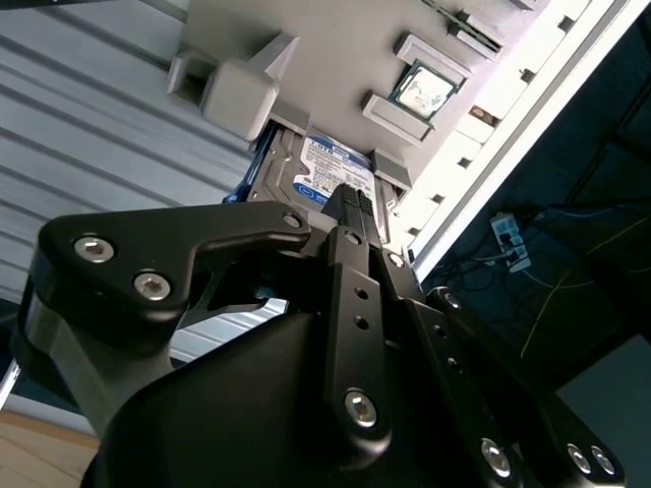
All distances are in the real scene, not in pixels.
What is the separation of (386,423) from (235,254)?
0.052 m

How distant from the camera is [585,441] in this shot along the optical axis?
0.087 m

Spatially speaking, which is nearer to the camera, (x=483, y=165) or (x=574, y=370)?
(x=483, y=165)

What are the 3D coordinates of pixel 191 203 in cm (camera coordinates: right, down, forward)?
(-12.7, -3.6, 38.3)

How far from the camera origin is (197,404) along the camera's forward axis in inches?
2.38

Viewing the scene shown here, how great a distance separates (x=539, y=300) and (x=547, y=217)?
1.171 ft

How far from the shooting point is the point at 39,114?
1.120 feet

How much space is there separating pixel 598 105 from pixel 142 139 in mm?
1206

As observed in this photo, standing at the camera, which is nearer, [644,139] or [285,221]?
[285,221]

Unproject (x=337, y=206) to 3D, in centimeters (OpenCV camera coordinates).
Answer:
(0.5, -1.3, 15.3)

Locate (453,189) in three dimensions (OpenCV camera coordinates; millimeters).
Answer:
(117, -48, 364)

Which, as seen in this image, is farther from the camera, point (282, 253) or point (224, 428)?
point (282, 253)

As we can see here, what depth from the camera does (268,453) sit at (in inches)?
2.32

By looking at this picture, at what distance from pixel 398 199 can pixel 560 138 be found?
3.507 ft

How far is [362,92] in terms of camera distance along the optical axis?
0.314m

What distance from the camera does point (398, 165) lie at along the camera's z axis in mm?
339

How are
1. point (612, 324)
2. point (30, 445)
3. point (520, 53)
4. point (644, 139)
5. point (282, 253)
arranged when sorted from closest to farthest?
point (282, 253)
point (520, 53)
point (30, 445)
point (644, 139)
point (612, 324)

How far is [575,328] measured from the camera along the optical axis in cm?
152.9

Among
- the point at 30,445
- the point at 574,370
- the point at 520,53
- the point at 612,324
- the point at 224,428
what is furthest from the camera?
the point at 574,370

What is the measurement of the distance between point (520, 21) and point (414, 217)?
17.4cm

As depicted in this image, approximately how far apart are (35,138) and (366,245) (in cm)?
36.5

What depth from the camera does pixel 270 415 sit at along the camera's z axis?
6.5 cm

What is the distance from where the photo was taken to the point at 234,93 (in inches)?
7.20
